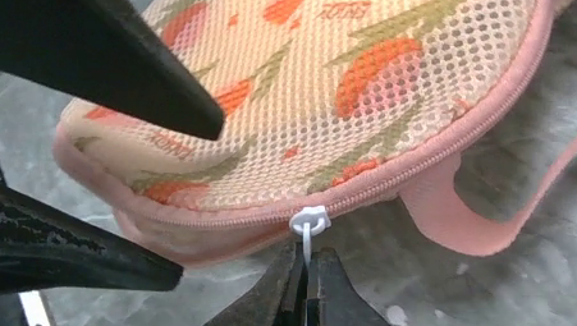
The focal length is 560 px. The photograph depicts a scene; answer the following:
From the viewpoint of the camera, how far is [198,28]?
8.38 inches

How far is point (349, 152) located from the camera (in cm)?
14.9

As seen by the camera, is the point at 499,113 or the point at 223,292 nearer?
the point at 499,113

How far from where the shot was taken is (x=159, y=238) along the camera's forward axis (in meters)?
0.168

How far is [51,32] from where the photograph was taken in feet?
0.455

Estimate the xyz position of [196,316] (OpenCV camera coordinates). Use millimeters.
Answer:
(-37, 63, 229)

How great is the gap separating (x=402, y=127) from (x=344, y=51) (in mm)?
37

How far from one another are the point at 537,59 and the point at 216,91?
0.333 ft

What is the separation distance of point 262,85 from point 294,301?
0.096 m

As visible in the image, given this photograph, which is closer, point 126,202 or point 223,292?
point 126,202

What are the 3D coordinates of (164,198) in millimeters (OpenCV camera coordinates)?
(-36, 11, 164)

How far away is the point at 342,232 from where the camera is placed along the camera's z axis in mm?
214

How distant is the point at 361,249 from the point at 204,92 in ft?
0.291

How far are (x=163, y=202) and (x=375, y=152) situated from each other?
2.49 inches

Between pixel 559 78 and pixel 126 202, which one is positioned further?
pixel 559 78

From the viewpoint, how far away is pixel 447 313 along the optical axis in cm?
18.8

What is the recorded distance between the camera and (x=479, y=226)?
0.601ft

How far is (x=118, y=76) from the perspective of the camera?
0.486ft

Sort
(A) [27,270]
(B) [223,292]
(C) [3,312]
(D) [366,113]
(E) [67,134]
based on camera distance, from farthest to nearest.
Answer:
1. (C) [3,312]
2. (B) [223,292]
3. (E) [67,134]
4. (D) [366,113]
5. (A) [27,270]

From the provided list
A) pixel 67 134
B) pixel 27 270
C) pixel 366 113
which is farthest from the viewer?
pixel 67 134

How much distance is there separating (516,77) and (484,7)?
23 millimetres

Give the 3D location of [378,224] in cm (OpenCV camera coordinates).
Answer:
(3.4, 2.3, 20.9)

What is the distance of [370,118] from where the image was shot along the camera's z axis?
15.5 centimetres
